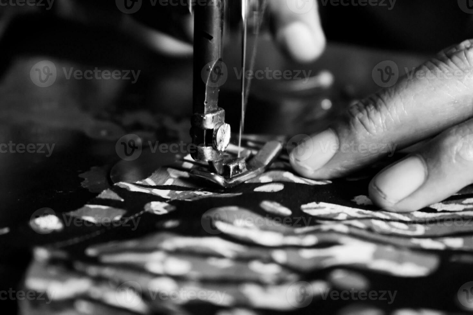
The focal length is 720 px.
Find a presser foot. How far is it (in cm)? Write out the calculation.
Location: (240, 166)
Edges: (192, 175), (281, 149)
Apparent size = sqrt((281 - 192)^2 + (175 - 149)^2) = 93 px
True size ≈ 2.3 cm
Distance from the camera = focal length * true size / apparent size = 720 * 2.3 / 93 = 17.8 cm
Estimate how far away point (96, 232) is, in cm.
15.3
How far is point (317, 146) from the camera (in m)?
0.183
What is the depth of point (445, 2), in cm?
25.5
